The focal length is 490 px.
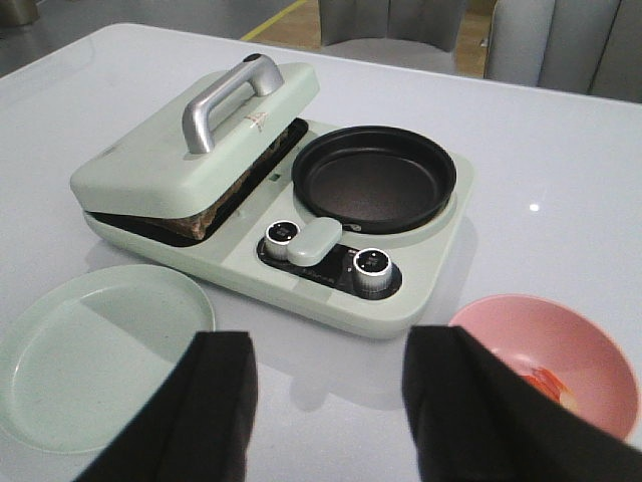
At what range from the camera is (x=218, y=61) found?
2.920ft

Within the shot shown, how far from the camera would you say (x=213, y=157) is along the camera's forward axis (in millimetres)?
421

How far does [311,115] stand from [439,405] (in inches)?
26.74

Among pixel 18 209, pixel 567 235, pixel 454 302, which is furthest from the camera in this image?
pixel 18 209

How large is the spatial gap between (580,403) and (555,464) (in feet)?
1.188

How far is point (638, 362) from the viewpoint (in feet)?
1.372

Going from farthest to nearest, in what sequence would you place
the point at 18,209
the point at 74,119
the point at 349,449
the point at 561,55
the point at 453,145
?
the point at 561,55, the point at 74,119, the point at 453,145, the point at 18,209, the point at 349,449

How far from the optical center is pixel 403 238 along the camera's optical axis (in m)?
0.448

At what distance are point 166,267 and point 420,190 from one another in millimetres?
266

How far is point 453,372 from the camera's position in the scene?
9.4 cm

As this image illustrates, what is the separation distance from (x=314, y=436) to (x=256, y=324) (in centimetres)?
11.7

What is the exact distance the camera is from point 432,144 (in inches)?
20.77

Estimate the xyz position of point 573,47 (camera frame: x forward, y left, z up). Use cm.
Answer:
(111.8, -57.2, 40.8)

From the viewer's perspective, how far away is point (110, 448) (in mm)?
71

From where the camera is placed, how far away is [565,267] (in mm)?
500

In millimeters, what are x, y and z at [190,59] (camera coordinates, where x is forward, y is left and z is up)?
(901, 233, 308)

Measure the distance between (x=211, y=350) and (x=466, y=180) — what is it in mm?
458

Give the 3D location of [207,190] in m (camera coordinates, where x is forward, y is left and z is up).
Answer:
(0.411, 0.093, 0.033)

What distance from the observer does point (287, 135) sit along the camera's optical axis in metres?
0.585

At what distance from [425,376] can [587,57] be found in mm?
1254

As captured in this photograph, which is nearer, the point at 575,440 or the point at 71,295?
the point at 575,440

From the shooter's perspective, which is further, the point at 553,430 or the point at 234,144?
the point at 234,144

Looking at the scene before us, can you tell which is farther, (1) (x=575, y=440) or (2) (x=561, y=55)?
(2) (x=561, y=55)
